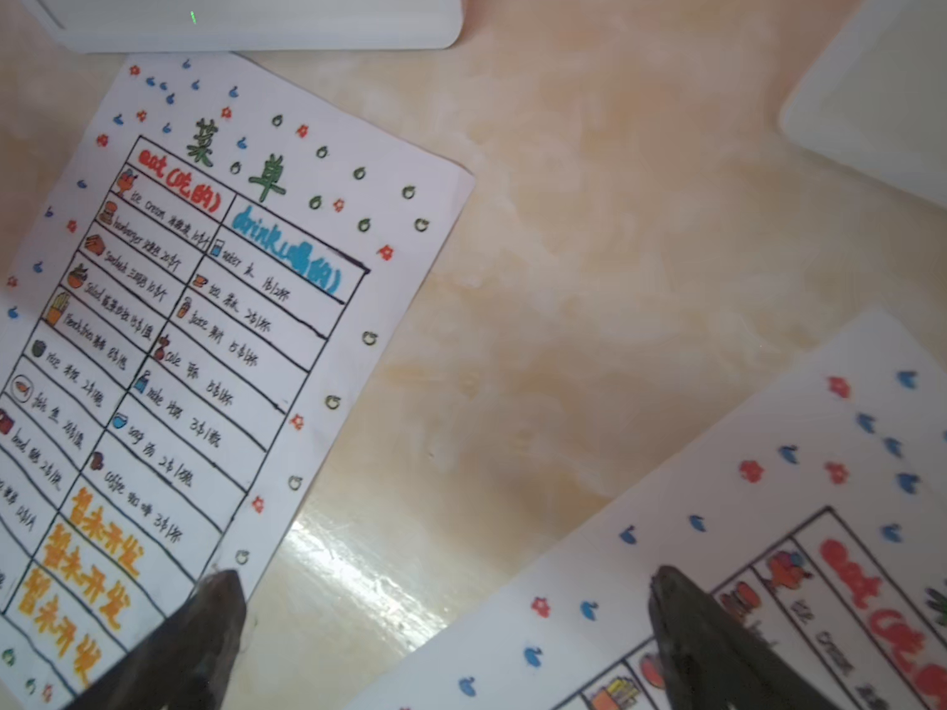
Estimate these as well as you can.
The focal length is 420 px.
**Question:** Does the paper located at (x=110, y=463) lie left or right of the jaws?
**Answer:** Left, judging by the image.

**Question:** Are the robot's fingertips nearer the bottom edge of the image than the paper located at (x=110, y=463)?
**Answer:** Yes.

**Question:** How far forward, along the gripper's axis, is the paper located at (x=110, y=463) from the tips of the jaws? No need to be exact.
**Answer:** Approx. 4 inches.

